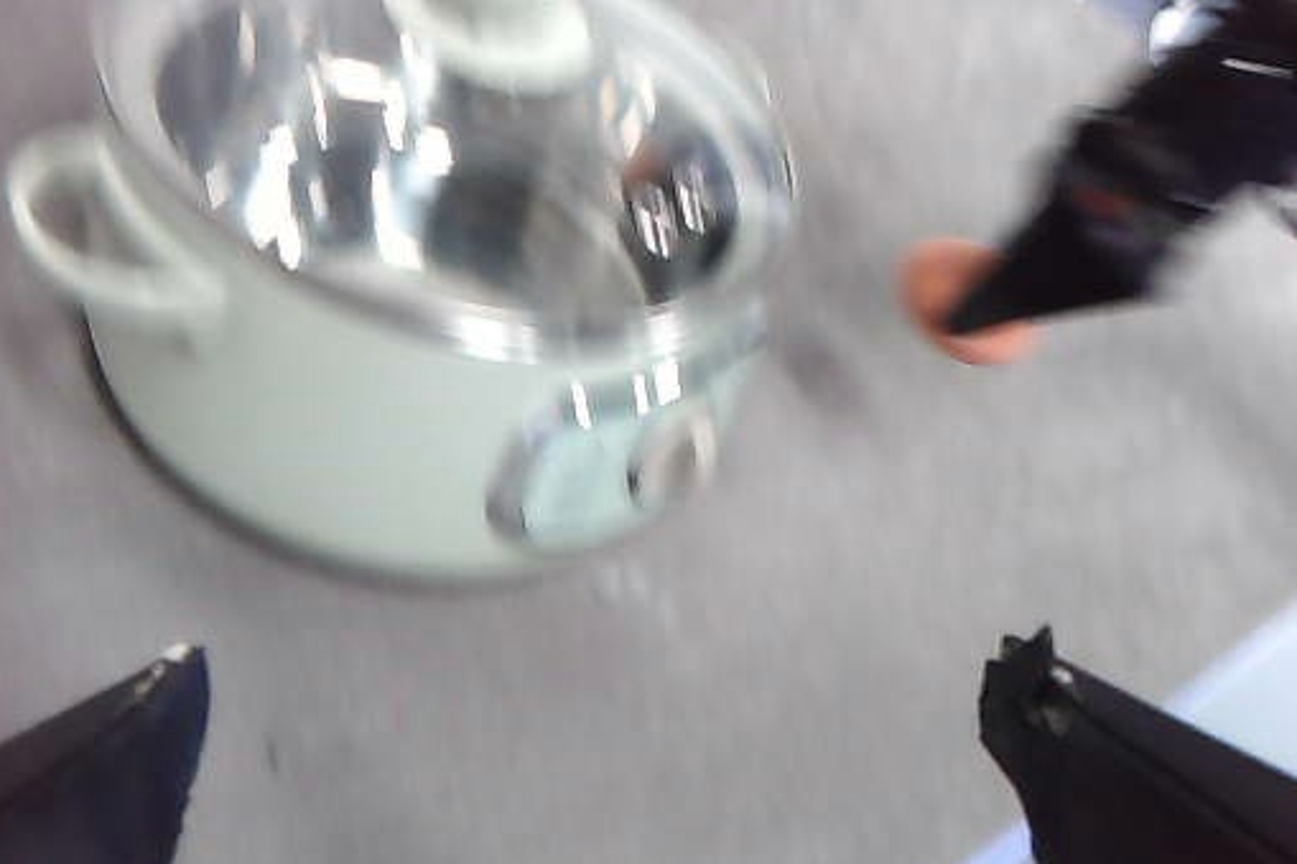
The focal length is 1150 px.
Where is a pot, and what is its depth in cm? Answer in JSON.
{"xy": [408, 322], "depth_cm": 31.8}
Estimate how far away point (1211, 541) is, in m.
0.595
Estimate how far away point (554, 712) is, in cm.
41.3
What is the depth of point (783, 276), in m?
0.621
